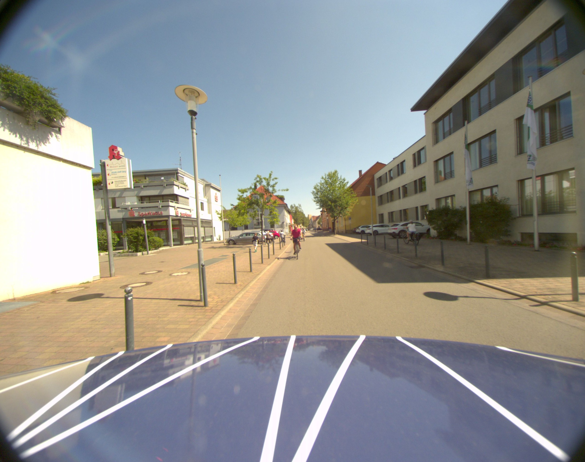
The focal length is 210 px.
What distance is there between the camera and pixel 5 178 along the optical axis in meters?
4.99

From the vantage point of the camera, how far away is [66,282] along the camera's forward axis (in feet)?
20.3

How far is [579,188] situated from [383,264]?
8523 millimetres

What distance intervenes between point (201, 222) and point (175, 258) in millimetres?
16223

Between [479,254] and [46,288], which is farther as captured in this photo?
[479,254]

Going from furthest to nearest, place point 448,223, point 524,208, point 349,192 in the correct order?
point 349,192 → point 448,223 → point 524,208

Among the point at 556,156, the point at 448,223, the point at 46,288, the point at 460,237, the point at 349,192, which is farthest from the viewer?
the point at 349,192

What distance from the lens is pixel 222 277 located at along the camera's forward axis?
297 inches

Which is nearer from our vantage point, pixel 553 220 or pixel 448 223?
pixel 553 220

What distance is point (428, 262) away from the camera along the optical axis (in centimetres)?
875

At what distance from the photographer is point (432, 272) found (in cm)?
730

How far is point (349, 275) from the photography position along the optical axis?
7341 millimetres

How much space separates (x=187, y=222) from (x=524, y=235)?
2971cm

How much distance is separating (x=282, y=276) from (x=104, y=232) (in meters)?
6.59

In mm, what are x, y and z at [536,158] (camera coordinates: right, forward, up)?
(11855, 10025, 3636)

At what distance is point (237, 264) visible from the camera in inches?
407

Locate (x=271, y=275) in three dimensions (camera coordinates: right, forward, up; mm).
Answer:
(-848, 7984, -1639)

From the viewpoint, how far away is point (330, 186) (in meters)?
36.7

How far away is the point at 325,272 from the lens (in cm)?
809

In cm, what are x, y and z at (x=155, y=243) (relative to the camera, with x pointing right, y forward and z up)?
(-1317, 1956, -101)

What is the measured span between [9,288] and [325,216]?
68.1 m

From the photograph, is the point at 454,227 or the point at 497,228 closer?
the point at 497,228

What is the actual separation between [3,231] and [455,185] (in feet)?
72.3
